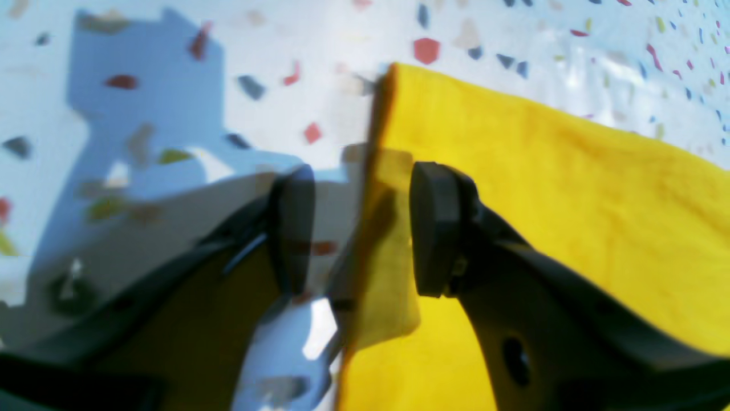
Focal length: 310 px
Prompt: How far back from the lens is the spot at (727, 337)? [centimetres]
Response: The spot at (727, 337) is at a depth of 19.0 cm.

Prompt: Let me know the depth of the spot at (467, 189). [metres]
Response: Measured from the camera, the spot at (467, 189) is 0.090 m away.

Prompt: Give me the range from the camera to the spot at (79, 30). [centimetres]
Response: From the viewpoint of this photo, the spot at (79, 30) is 8.9 cm away.

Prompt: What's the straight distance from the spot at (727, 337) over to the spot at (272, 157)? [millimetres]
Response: The 3D distance between the spot at (727, 337) and the spot at (272, 157) comes to 290 mm.

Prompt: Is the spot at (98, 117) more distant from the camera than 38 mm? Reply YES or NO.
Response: YES

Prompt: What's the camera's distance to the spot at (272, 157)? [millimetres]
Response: Measured from the camera, the spot at (272, 157) is 109 mm away.

